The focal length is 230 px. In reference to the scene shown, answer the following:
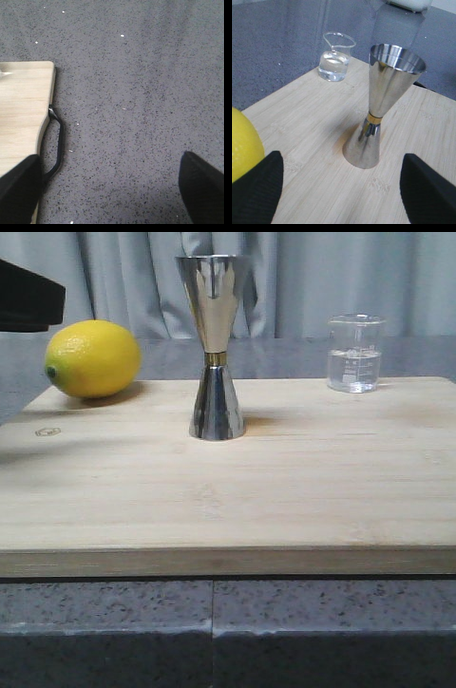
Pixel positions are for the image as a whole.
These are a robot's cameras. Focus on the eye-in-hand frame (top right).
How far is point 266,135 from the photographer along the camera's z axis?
241 mm

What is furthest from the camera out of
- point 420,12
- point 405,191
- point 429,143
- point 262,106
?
point 420,12

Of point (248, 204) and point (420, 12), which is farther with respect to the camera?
point (420, 12)

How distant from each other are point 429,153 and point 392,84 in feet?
0.459

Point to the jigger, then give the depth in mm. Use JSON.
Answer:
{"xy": [381, 105], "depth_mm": 200}

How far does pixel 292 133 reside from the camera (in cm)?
25.3

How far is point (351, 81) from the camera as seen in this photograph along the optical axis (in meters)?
0.372

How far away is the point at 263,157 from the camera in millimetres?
173

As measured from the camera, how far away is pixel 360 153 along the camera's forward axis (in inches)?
9.23

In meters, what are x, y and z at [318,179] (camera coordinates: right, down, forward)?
(-0.023, 0.062, 0.216)

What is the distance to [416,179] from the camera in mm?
99

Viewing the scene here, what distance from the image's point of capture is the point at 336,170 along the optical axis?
0.750 feet

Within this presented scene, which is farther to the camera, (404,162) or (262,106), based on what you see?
(262,106)

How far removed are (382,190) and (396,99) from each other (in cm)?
8.9

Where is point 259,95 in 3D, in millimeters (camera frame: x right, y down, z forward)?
(-116, -22, 318)

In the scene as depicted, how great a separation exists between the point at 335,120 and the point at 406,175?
183 mm

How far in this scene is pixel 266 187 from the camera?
9.2 centimetres

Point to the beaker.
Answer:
(335, 58)

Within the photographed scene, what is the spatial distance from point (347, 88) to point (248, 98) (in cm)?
14.1
